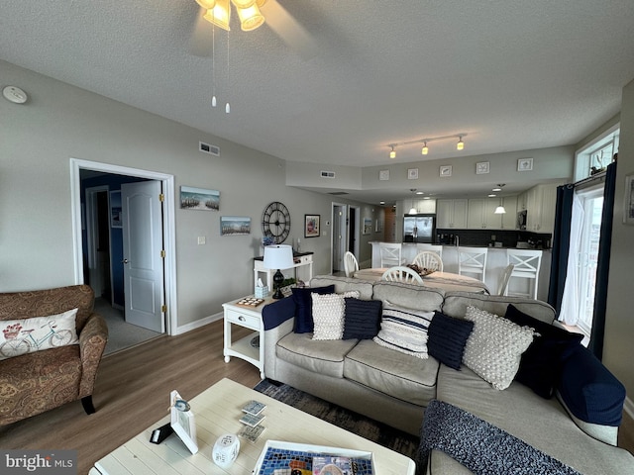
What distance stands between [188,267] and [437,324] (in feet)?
9.86

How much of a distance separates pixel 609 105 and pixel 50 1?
460 centimetres

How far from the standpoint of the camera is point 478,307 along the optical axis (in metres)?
2.06

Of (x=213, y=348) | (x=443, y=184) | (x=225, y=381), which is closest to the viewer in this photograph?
(x=225, y=381)

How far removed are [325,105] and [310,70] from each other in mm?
628

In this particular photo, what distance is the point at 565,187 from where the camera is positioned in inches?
145

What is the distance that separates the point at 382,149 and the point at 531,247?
3.78m

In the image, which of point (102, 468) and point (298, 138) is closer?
point (102, 468)

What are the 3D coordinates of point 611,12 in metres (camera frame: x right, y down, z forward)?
(1.67, -1.28, 1.49)

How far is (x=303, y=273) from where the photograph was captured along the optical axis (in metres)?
5.63

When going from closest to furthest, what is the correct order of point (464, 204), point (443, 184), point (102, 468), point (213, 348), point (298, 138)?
point (102, 468), point (213, 348), point (298, 138), point (443, 184), point (464, 204)

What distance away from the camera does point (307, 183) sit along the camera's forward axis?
5367 millimetres

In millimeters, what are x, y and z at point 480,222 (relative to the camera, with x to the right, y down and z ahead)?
(4106, -385, 6586)

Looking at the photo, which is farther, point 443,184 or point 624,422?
point 443,184

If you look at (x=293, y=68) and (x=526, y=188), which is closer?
(x=293, y=68)

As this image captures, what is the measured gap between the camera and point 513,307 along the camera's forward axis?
6.28 feet

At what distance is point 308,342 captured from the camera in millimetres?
2215

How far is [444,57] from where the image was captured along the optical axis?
6.32 feet

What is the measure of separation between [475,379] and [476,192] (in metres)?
5.15

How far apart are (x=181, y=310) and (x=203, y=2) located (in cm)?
324

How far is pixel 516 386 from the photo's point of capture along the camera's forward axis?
1.64 m

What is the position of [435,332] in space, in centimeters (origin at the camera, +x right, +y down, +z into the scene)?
(90, 73, 200)

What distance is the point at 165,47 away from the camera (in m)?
1.87
